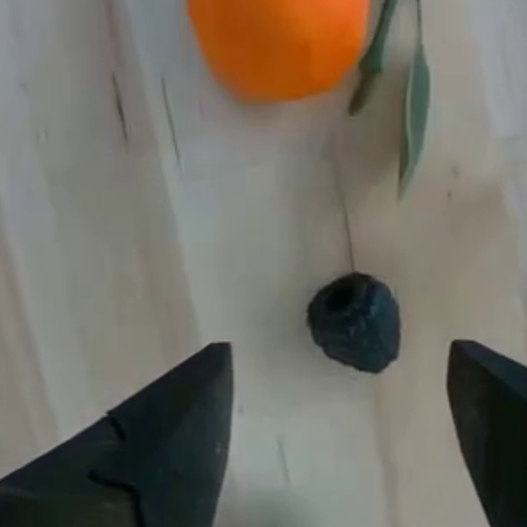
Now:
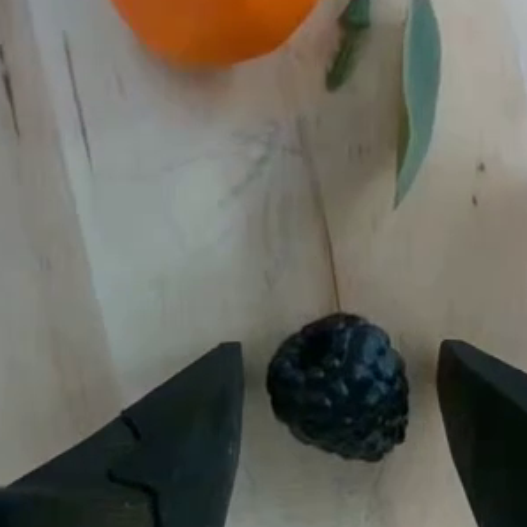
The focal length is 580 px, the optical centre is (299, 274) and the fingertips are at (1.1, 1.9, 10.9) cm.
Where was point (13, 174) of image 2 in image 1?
[123, 173]
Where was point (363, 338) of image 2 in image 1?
[374, 290]
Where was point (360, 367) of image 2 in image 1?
[372, 310]
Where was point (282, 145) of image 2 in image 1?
[317, 154]
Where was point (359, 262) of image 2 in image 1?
[369, 237]
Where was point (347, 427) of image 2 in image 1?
[360, 349]
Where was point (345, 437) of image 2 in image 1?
[358, 355]
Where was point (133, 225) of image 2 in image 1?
[211, 210]
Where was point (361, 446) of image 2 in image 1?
[369, 362]
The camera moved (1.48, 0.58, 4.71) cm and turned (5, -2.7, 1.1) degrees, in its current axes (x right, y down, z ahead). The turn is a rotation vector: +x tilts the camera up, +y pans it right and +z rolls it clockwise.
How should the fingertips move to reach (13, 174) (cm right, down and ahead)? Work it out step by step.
Same point in image 1: (123, 173)
Lens distortion: small
Without the rotation = (123, 173) rotated by (-5, 2.7, -1.1) degrees = (153, 229)
Disparity in x = 153 − 13 = 140 px
Pixels from centre = 153 − 299 = -146 px
Depth = (focal length × move right − pixels from centre × move ahead) ÷ disparity = (580 × 1.48 − (-146) × 4.71) ÷ 140 = (858.4 − (-687.66)) ÷ 140 = 1546.06 ÷ 140 = 11.0 cm
Right of the camera = (x − centre x) × depth ÷ focal length = (13 − 299) × 11.0 ÷ 580 = -5.4 cm
Down from the camera = (y − centre y) × depth ÷ focal length = (174 − 274) × 11.0 ÷ 580 = -1.9 cm
From the fingertips = (right, down, depth) − fingertips = (-5.4, -1.9, 11.0) − (1.1, 1.9, 10.9) = (-6.5, -3.8, 0.1) cm
Between the fingers? no
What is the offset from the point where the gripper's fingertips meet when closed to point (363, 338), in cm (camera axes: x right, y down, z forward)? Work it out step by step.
Same point in image 1: (374, 290)
Lens distortion: small
Without the rotation = (374, 290) rotated by (-5, 2.7, -1.1) degrees = (403, 339)
Disparity in x = 403 − 363 = 40 px
Pixels from centre = 403 − 299 = 104 px
Depth = (focal length × move right − pixels from centre × move ahead) ÷ disparity = (580 × 1.48 − 104 × 4.71) ÷ 40 = (858.4 − 489.84) ÷ 40 = 368.56 ÷ 40 = 9.2 cm
Right of the camera = (x − centre x) × depth ÷ focal length = (363 − 299) × 9.2 ÷ 580 = 1.0 cm
Down from the camera = (y − centre y) × depth ÷ focal length = (338 − 274) × 9.2 ÷ 580 = 1.0 cm
From the fingertips = (right, down, depth) − fingertips = (1.0, 1.0, 9.2) − (1.1, 1.9, 10.9) = (-0.1, -0.9, -1.7) cm
Between the fingers? maybe
